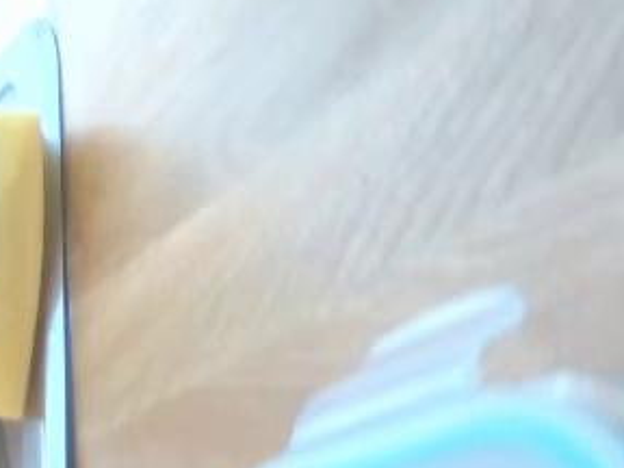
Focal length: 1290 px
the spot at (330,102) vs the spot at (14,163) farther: spot at (14,163)
